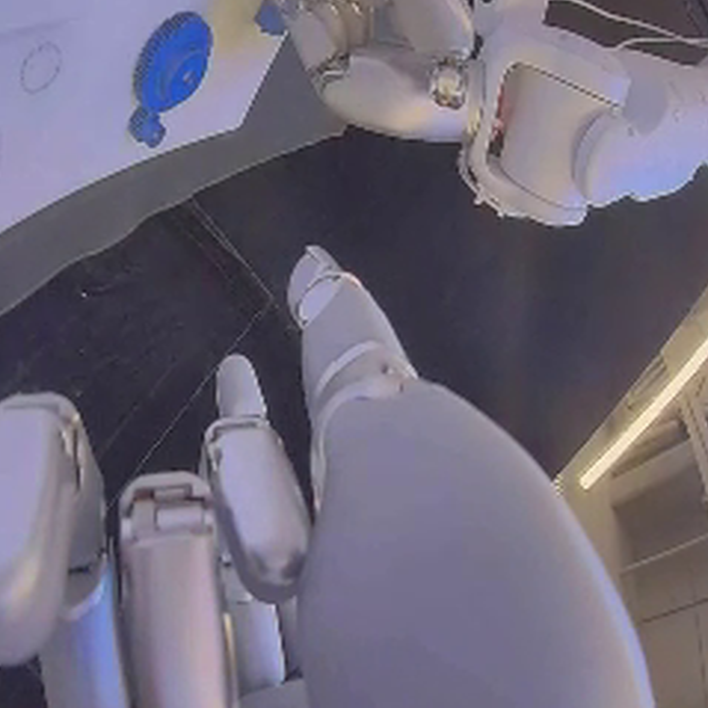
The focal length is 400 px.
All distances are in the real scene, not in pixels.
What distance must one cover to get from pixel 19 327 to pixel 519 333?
127.5 cm

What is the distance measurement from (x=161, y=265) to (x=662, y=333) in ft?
4.865

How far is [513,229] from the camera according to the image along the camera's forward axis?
3.622ft

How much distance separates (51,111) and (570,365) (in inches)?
52.78

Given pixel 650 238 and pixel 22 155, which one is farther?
pixel 650 238

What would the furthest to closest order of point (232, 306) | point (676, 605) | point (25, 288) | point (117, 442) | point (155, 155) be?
point (676, 605) → point (232, 306) → point (117, 442) → point (155, 155) → point (25, 288)

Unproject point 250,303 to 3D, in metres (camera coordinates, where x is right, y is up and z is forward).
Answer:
(-0.254, 0.103, 0.973)

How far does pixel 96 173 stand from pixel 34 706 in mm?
702

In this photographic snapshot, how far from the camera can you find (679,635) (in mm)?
1900

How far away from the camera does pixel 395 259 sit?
1176 millimetres

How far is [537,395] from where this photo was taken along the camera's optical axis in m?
1.229

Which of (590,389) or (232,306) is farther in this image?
(590,389)

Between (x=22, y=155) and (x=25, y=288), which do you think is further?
(x=25, y=288)

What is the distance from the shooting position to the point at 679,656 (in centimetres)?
180.5

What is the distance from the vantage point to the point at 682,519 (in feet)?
7.271

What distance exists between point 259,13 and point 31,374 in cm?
64.9

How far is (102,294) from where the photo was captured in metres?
0.710

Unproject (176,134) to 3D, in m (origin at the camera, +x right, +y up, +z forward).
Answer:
(-0.159, 0.165, 0.331)

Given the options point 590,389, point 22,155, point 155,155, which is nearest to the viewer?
point 22,155

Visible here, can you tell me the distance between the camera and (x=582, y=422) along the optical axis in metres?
1.235

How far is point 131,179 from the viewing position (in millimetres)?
316

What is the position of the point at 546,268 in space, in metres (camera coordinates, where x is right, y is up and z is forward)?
(0.575, 0.221, 1.126)

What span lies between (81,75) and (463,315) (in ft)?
3.685
